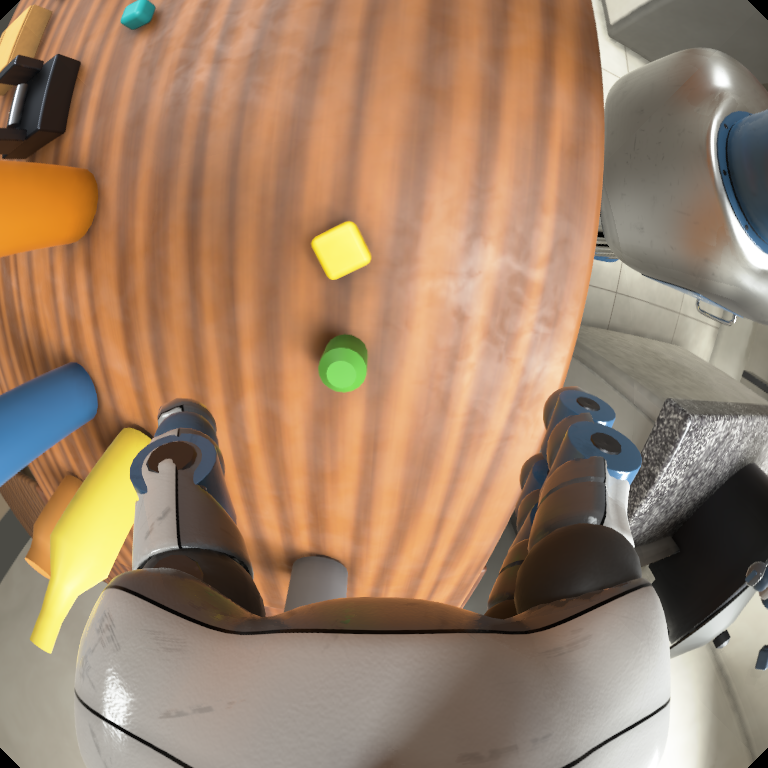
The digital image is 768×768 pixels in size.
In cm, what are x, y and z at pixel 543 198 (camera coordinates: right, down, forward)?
(14.2, -16.5, 22.6)

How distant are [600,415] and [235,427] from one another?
13.29 inches

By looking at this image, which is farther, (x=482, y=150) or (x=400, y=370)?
(x=400, y=370)

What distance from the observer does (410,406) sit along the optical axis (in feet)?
1.037

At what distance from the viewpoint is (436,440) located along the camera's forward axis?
13.20 inches

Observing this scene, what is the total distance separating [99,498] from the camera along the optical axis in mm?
229

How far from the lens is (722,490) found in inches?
17.28

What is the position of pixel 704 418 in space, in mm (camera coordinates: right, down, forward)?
(590, 63, 372)

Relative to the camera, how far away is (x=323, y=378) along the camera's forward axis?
0.257 m

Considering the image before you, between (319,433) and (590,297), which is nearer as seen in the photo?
(319,433)

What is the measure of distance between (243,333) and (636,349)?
131.6 centimetres

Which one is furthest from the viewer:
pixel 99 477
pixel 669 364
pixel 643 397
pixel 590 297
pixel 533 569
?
pixel 590 297

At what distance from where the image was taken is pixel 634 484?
489 millimetres

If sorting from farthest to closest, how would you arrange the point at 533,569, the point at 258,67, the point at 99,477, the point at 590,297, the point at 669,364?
1. the point at 590,297
2. the point at 669,364
3. the point at 99,477
4. the point at 258,67
5. the point at 533,569

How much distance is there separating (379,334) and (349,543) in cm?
30.7

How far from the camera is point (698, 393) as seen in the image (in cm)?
62.9

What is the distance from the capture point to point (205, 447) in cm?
7.7

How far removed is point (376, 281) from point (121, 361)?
1.016ft

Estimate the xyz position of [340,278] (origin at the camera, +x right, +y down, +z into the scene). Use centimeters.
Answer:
(-3.7, -9.0, 26.0)

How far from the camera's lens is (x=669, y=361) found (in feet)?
2.940

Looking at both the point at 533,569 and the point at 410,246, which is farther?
the point at 410,246

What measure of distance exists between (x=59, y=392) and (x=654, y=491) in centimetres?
95.5

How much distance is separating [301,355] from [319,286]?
67mm
